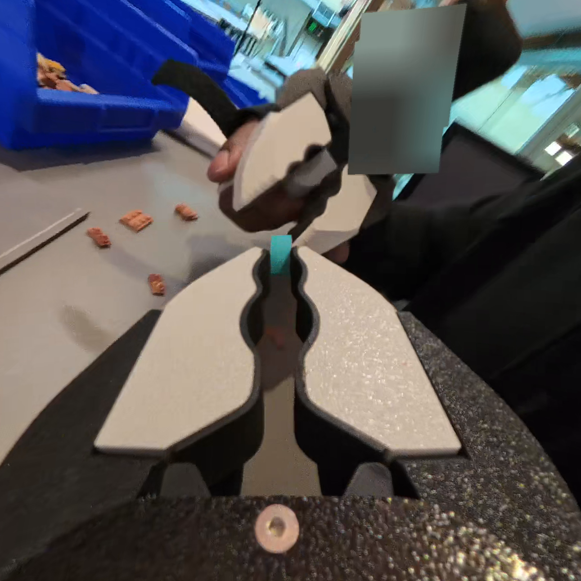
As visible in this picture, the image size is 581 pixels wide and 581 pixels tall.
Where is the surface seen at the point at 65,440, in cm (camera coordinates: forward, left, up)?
(6.3, 4.0, -2.6)

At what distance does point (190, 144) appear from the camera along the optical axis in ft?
1.544

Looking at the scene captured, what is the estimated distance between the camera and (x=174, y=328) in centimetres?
8.8

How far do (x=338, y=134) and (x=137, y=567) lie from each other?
0.217 meters

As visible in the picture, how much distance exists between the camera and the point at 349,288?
10.4 cm

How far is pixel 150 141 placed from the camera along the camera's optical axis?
1.336ft

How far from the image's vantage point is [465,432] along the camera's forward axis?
67 millimetres

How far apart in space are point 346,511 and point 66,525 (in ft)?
0.133

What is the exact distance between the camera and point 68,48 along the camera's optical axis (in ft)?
1.292

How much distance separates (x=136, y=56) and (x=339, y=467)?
462 mm

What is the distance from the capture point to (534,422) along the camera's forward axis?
24.9 centimetres

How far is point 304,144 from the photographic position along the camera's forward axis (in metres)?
0.180

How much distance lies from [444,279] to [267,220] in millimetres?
211

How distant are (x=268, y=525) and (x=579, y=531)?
0.147ft

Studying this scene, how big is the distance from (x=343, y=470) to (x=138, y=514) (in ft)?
0.127

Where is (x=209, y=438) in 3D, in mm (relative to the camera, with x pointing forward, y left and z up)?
(66, 15, -26)

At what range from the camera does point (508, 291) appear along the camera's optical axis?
314 millimetres

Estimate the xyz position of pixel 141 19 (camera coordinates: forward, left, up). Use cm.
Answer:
(37.1, 15.7, 28.7)
